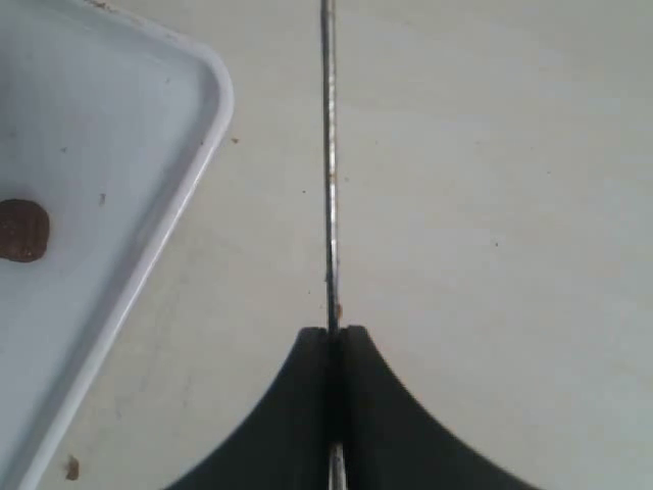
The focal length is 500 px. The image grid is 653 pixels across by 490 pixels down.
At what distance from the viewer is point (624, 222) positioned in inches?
8.60

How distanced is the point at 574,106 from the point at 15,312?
27.6cm

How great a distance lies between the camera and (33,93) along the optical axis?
0.257 m

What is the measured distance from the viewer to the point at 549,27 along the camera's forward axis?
0.236 metres

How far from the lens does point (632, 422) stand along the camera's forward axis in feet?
0.675

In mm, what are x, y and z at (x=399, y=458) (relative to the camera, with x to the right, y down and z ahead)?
(10, 31, 67)

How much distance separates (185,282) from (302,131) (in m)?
0.090

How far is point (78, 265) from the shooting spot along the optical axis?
0.241 m

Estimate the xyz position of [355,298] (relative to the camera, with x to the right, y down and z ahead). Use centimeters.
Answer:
(1.4, 3.3, 22.6)

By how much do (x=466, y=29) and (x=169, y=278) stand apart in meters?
0.182

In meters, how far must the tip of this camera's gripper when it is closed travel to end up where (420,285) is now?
0.112

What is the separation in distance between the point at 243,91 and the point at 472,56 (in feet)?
0.362

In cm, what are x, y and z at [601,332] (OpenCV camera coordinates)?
(11.6, 4.5, 21.3)

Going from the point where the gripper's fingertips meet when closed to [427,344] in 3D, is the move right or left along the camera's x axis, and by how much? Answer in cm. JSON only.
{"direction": "right", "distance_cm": 4.3}

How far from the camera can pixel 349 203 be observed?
23.2 centimetres

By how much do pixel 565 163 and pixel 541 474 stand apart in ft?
0.431

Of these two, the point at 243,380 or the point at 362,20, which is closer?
the point at 243,380

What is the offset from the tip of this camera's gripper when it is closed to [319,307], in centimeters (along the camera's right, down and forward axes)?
(-0.4, 0.4, 10.7)

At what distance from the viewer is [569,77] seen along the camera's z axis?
23.1 cm

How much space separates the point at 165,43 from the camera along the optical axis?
0.247m

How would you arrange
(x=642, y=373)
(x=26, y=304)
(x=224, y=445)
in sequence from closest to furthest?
(x=224, y=445)
(x=642, y=373)
(x=26, y=304)

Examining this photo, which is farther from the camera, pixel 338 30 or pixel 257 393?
pixel 338 30

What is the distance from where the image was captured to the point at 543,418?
210 mm

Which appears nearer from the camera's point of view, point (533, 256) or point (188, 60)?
point (533, 256)

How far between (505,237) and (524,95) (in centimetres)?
6.6

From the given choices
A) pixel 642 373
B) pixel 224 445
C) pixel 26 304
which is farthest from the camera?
pixel 26 304

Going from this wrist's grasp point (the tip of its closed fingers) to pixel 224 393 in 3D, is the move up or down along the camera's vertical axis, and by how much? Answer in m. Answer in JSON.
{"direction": "down", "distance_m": 0.042}
